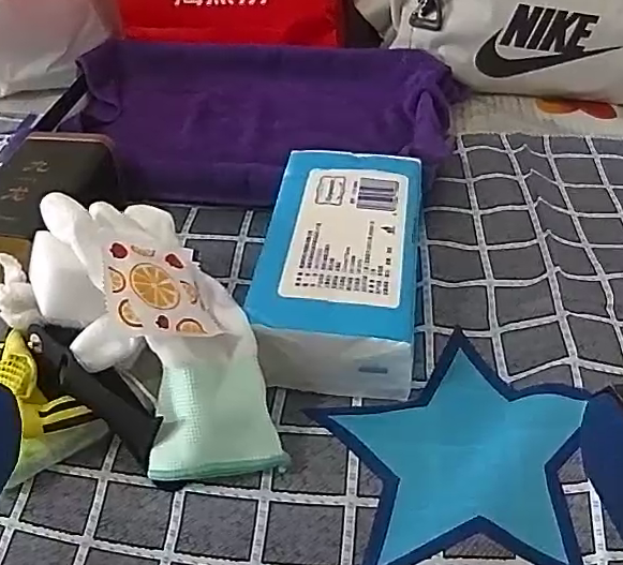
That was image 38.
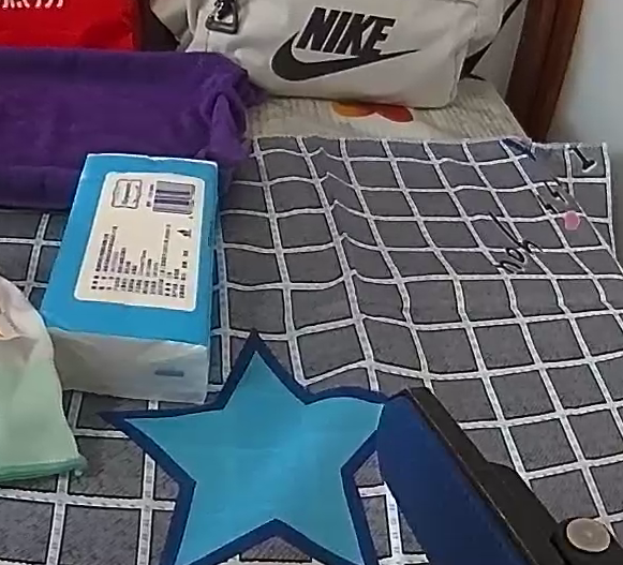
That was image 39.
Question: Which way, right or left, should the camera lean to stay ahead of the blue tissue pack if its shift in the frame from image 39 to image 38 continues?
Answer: right

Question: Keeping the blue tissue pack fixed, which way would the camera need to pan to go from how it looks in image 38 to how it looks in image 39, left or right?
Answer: right

